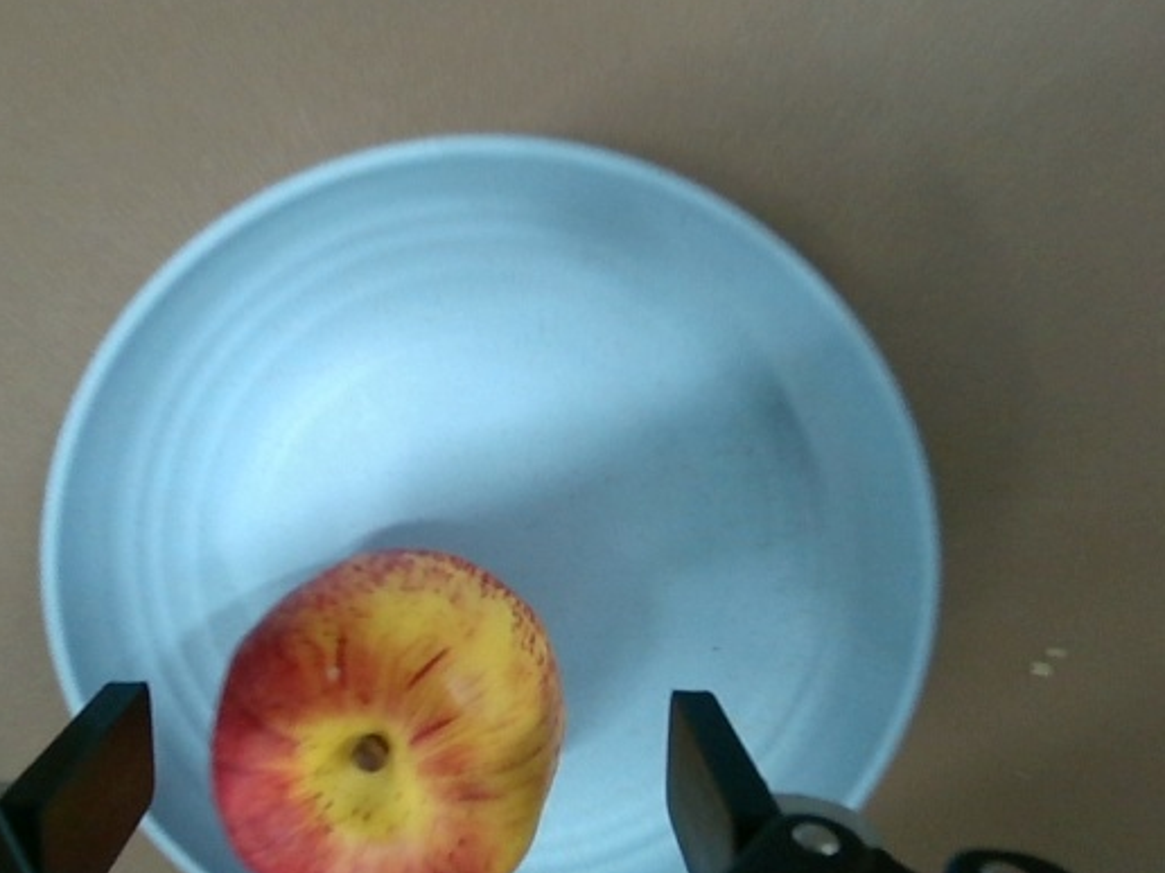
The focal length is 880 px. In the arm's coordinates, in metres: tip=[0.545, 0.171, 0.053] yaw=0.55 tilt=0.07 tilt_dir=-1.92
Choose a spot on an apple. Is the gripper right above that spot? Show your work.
Apple: at (393, 716)
Where the gripper would land: (412, 741)
Error right in the image ≈ -0.003 m
Error up in the image ≈ 0.007 m
Image right, in the arm's axes = (cos(yaw), sin(yaw)) = (cos(0.55), sin(0.55)) = (0.853, 0.523)
Image up, in the arm's axes = (-sin(yaw), cos(yaw)) = (-0.523, 0.853)
Move = error right * image right + error up * image up = -0.003 * (0.853, 0.523) + 0.007 * (-0.523, 0.853) = (-0.006, 0.004) m
Goal = tip + move = (0.545, 0.171) + (-0.006, 0.004) = (0.539, 0.175) m
Length of the move = sqrt((-0.006)^2 + 0.004^2) = 0.007 m
Lined up (within 0.02 m)? 0.007 < 0.02, so yes
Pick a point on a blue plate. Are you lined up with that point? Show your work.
Blue plate: at (533, 357)
Where the gripper would land: (412, 741)
Error right in the image ≈ 0.024 m
Error up in the image ≈ 0.068 m
Image right, in the arm's axes = (cos(yaw), sin(yaw)) = (cos(0.55), sin(0.55)) = (0.853, 0.523)
Image up, in the arm's axes = (-sin(yaw), cos(yaw)) = (-0.523, 0.853)
Move = error right * image right + error up * image up = 0.024 * (0.853, 0.523) + 0.068 * (-0.523, 0.853) = (-0.015, 0.071) m
Goal = tip + move = (0.545, 0.171) + (-0.015, 0.071) = (0.530, 0.242) m
Length of the move = sqrt((-0.015)^2 + 0.071^2) = 0.073 m
Lined up (within 0.02 m)? 0.073 >= 0.02, so no
